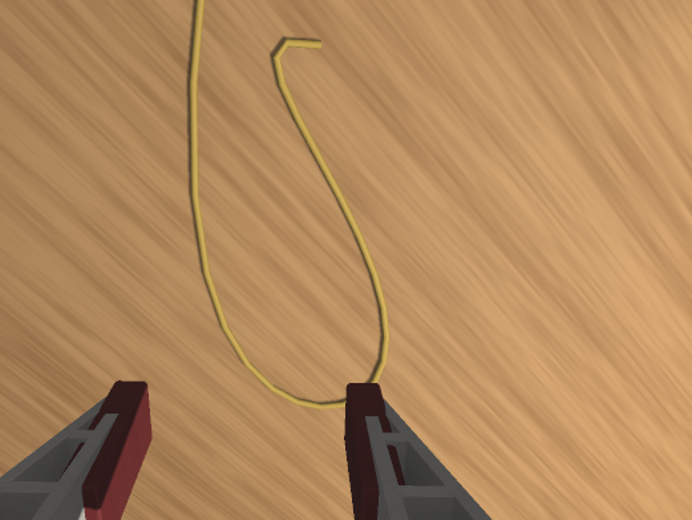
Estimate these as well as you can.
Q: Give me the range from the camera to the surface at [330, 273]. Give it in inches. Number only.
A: 13.6
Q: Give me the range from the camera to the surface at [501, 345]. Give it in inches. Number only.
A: 14.7
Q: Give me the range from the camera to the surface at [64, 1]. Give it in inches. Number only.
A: 11.1
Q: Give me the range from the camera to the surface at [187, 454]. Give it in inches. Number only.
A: 15.0
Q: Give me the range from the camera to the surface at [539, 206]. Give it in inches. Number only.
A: 13.6
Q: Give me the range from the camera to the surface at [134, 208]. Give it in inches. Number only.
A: 12.6
